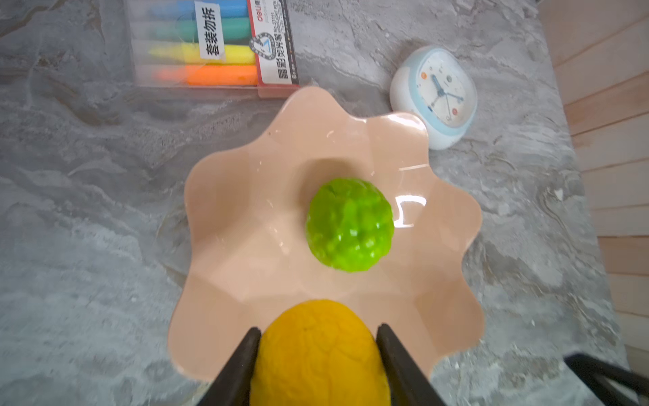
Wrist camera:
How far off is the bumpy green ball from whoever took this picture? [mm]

164

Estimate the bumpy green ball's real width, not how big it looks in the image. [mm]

69

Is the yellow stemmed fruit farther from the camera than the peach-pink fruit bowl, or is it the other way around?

peach-pink fruit bowl

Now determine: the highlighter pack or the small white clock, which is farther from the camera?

small white clock

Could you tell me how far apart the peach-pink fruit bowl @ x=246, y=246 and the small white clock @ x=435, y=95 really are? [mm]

254

